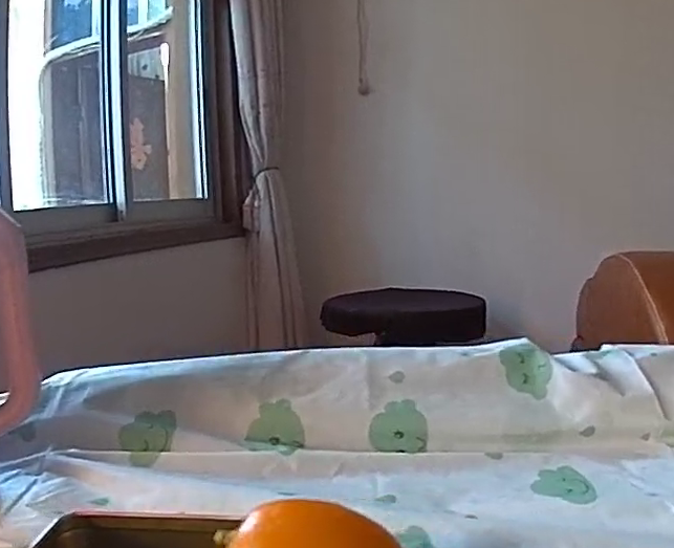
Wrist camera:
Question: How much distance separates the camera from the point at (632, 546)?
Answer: 30.6 cm.

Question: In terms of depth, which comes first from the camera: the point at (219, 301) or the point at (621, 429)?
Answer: The point at (621, 429).

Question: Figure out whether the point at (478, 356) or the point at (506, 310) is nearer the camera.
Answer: The point at (478, 356).

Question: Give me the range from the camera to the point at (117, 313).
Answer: 175.9 cm.

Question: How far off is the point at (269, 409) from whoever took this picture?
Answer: 47.5 cm.

